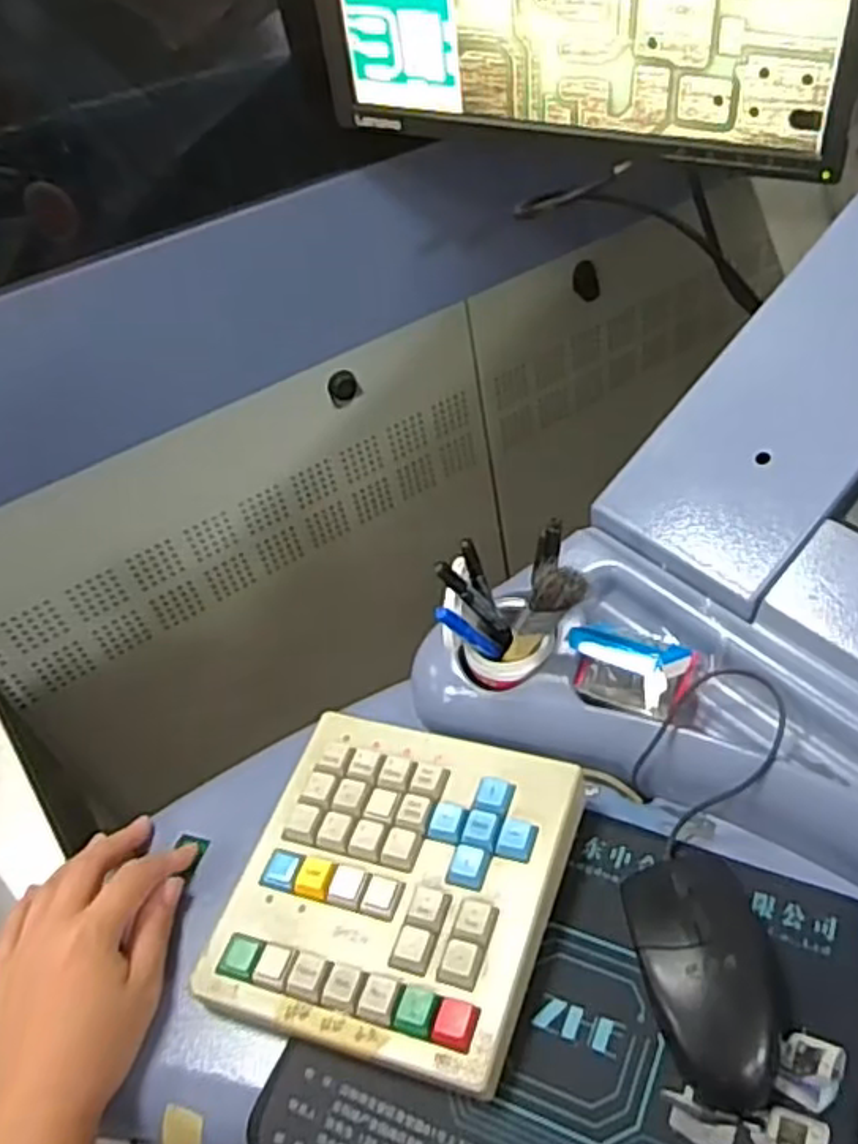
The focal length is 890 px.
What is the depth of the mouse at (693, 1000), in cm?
41.6
